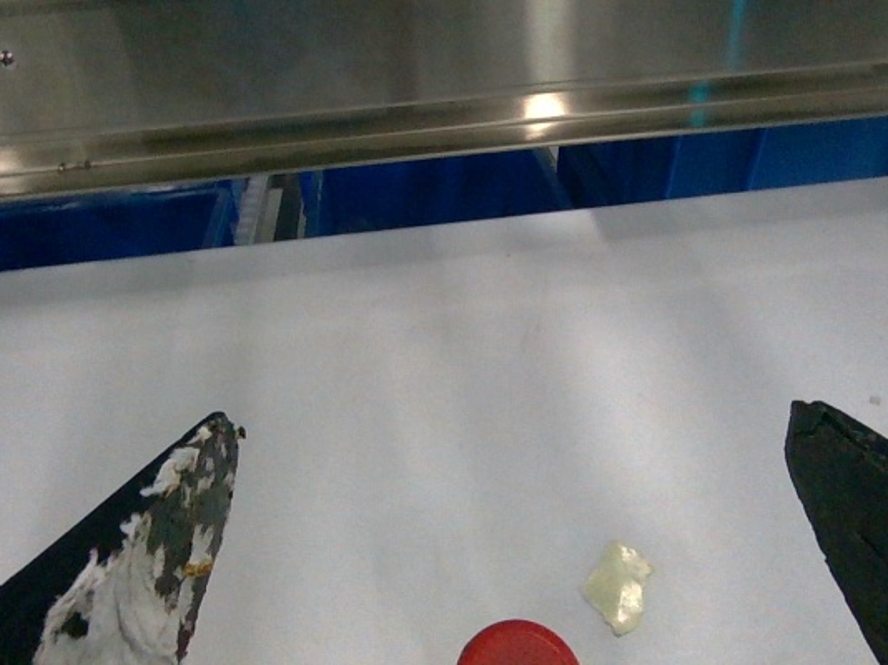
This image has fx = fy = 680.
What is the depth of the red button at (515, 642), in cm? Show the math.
True size ≈ 2.8 cm
Edges: (469, 642), (564, 642)
Size in pixels = 564 − 469 = 95 px
Distance = focal length × true size ÷ size in pixels = 680 × 2.8 ÷ 95 = 20.0 cm
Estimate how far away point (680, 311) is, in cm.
39.2
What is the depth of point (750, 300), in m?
0.398
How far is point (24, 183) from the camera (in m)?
0.343
